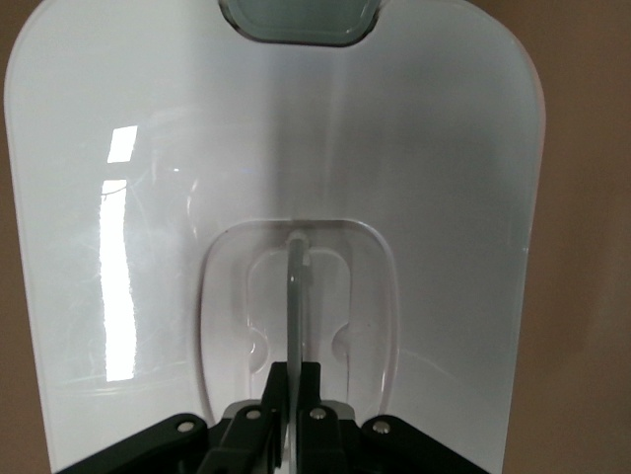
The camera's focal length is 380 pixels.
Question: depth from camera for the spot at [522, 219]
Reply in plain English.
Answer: Close to 8.1in.

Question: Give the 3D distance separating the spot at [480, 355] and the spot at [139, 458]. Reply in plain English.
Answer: approx 7.1in

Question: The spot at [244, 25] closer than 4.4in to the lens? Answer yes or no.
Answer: No.

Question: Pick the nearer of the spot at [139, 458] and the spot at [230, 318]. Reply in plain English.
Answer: It's the spot at [139, 458].

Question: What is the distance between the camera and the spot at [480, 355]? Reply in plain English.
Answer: 8.4in, roughly.

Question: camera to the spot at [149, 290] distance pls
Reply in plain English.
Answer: Its depth is about 7.3in.

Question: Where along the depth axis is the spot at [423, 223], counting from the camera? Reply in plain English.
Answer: Roughly 7.8in.

